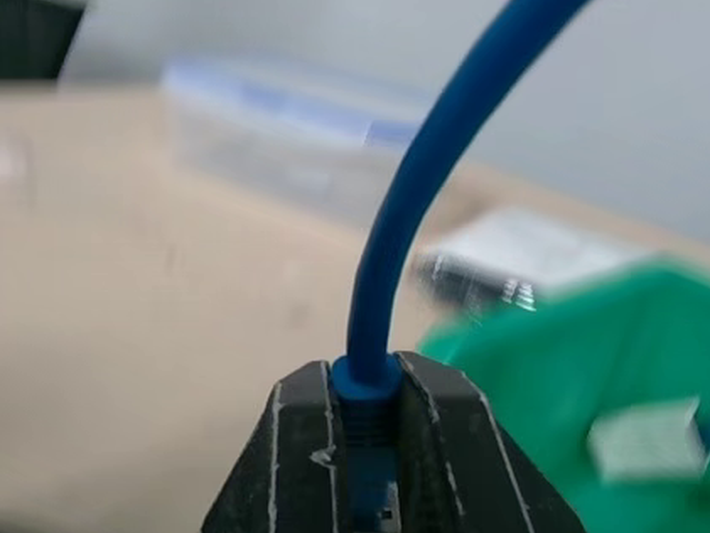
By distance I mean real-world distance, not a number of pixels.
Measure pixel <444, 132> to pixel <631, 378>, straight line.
202 mm
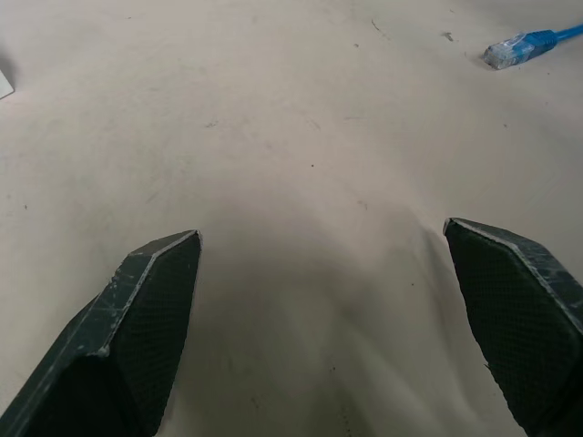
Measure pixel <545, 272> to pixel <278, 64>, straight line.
133 mm
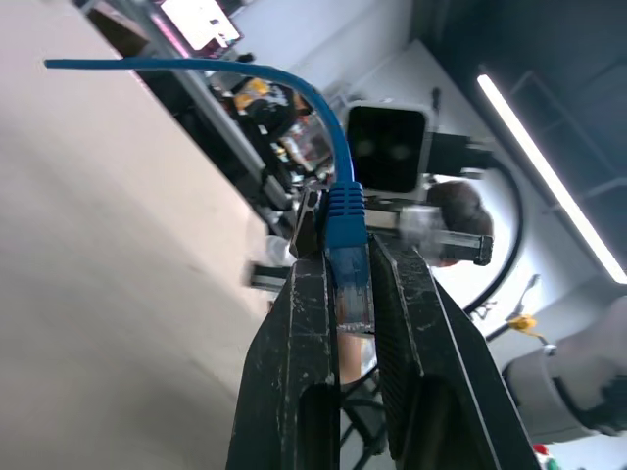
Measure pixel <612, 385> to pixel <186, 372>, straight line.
273 mm
